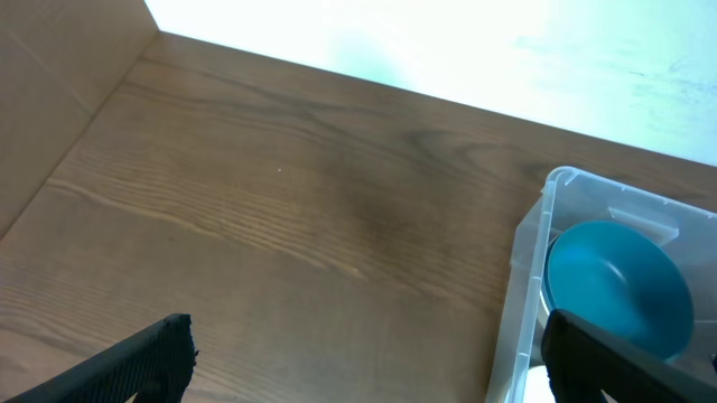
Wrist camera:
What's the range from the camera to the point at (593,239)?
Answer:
0.473 meters
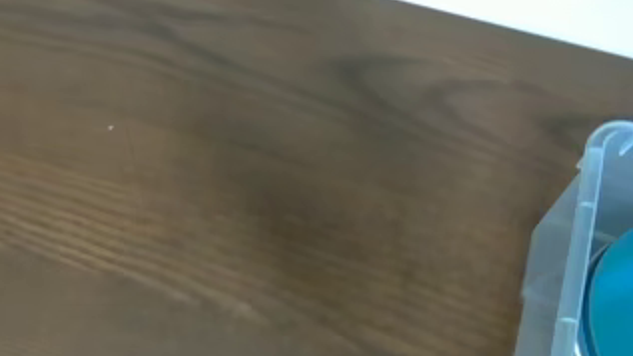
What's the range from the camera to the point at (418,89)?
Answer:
0.625 meters
